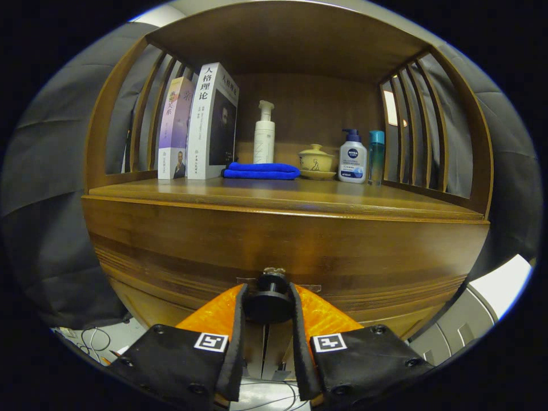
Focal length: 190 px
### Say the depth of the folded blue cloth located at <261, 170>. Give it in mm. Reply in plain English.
Estimated at 325 millimetres.

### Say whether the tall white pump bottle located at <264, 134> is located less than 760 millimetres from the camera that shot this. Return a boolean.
true

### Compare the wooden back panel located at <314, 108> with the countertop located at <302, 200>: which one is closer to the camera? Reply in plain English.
Going with the countertop.

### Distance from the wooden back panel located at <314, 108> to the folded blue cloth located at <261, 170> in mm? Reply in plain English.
That's roughly 280 millimetres.

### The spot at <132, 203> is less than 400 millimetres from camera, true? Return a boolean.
true

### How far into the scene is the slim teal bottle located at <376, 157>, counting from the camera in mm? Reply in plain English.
About 347 millimetres from the camera.

